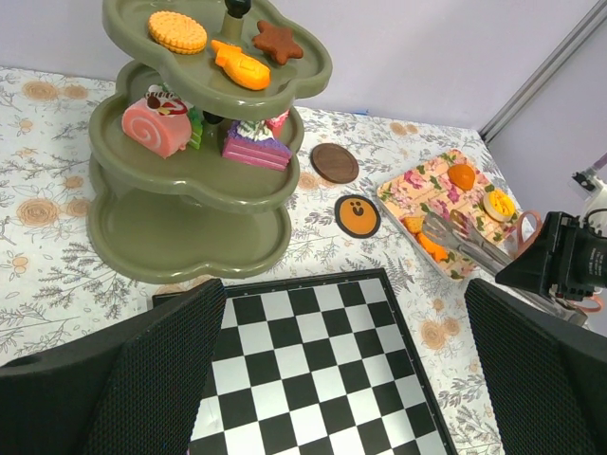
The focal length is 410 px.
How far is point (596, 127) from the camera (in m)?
0.819
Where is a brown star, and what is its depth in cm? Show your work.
Location: (274, 42)
Edges: (254, 37), (303, 52)
Apparent size = sqrt((303 - 254)**2 + (52 - 37)**2) = 51 px
Actual size ~ 4.8 cm
Distance = focal length * actual size / apparent size = 410 * 4.8 / 51 = 38.6 cm
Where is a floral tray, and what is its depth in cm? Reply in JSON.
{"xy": [419, 193], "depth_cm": 76.6}
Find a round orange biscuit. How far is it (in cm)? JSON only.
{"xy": [175, 30], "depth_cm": 34.6}
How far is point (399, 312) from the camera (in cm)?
57.8
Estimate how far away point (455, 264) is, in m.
0.705
